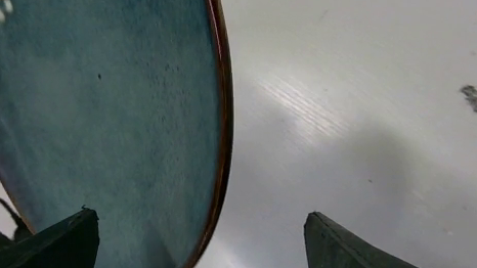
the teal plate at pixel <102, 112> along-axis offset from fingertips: 0.050 m
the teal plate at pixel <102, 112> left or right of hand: left
